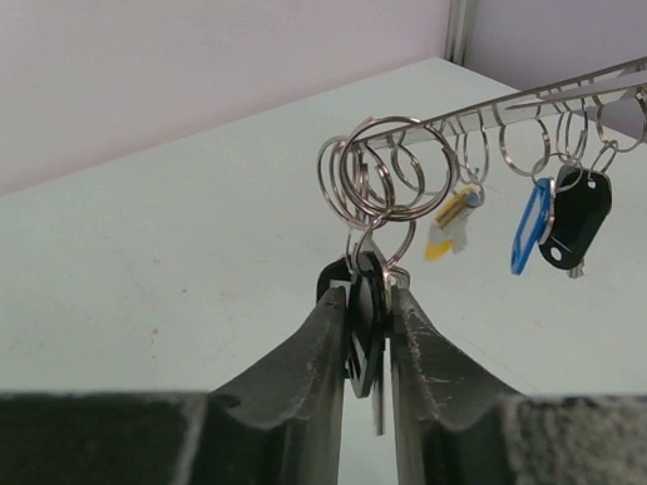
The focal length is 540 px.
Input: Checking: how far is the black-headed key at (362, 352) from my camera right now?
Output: The z-distance from the camera to the black-headed key at (362, 352) is 13.0 cm.
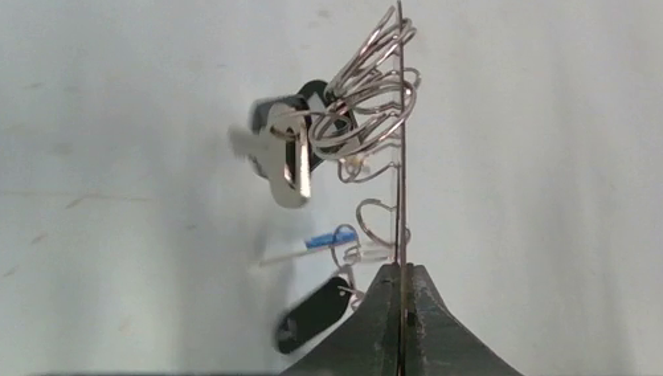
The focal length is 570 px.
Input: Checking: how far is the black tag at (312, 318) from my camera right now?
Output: The z-distance from the camera to the black tag at (312, 318) is 27.3 cm.
